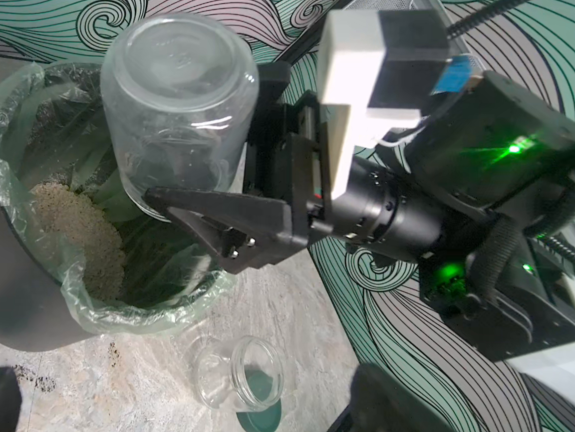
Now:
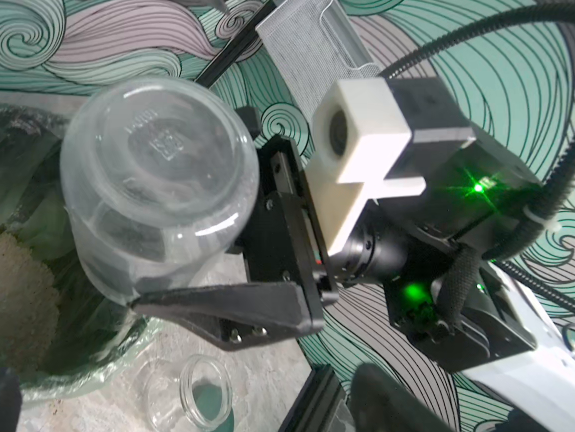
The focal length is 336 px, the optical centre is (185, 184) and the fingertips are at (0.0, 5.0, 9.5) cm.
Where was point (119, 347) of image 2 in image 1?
[189, 296]
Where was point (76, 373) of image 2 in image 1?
[151, 309]
